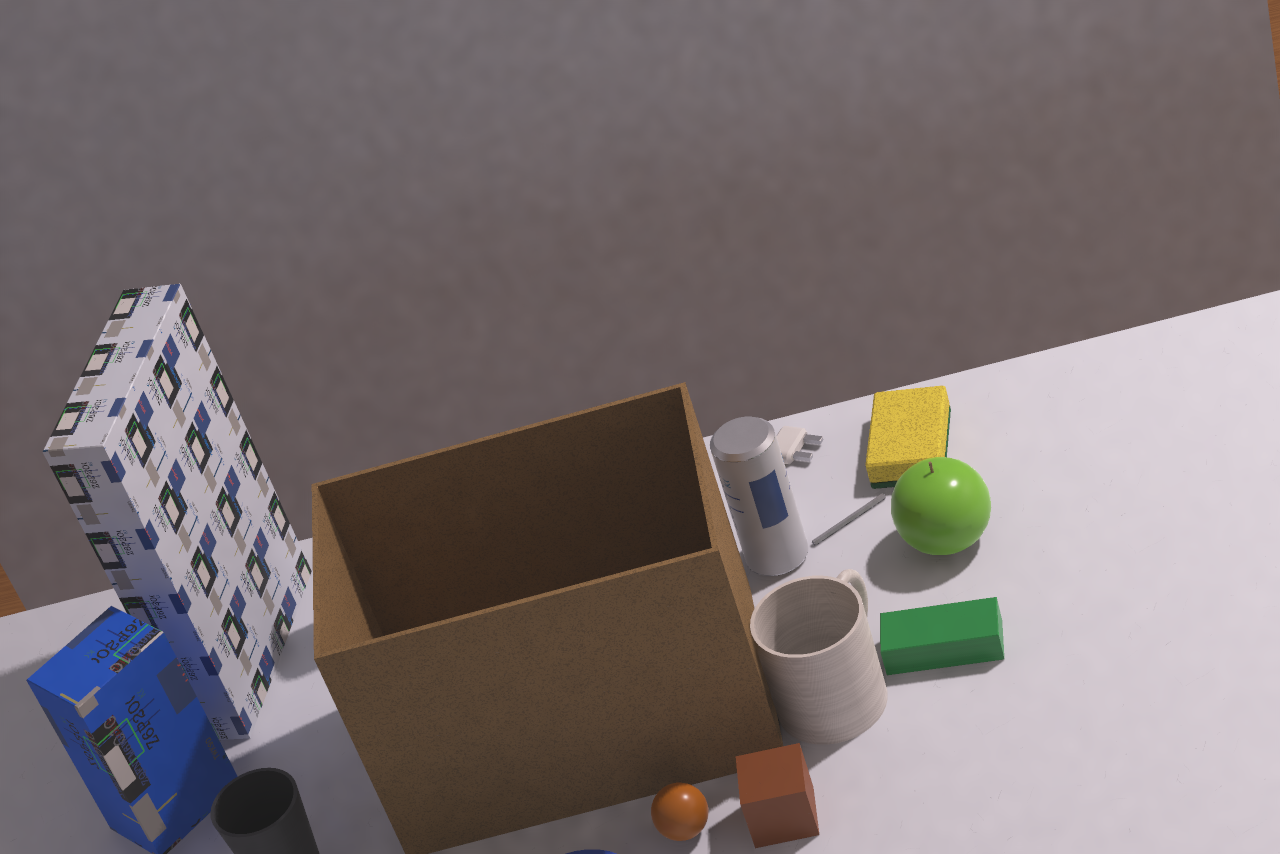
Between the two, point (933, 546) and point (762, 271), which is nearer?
point (933, 546)

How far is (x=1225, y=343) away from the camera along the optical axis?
2248 mm

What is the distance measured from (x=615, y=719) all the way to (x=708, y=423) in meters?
0.785

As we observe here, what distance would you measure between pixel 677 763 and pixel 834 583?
0.180 meters

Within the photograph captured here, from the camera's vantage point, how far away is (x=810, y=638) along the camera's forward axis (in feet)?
6.742

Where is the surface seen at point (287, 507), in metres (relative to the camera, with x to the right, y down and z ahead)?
(-0.363, 0.083, 2.736)

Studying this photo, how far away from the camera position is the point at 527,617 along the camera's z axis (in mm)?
1895

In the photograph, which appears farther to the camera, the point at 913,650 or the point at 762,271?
the point at 762,271

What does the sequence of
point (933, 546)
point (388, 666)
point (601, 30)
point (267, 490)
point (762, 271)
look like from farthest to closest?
1. point (762, 271)
2. point (601, 30)
3. point (267, 490)
4. point (933, 546)
5. point (388, 666)

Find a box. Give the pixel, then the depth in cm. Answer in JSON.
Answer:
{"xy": [941, 636], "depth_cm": 202.9}

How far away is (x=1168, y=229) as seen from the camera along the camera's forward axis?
2.612 meters

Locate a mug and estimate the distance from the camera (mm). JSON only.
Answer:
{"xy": [829, 677], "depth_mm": 1968}

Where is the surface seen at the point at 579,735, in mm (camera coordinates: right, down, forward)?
(-45, 229, 1972)

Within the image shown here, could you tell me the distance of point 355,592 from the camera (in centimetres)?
208.7

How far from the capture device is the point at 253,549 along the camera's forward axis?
7.273 feet

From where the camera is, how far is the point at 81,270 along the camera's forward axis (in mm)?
2536

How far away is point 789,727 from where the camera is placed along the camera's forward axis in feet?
6.631

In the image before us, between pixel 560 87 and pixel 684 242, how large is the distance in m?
0.214

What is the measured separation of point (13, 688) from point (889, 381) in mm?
930
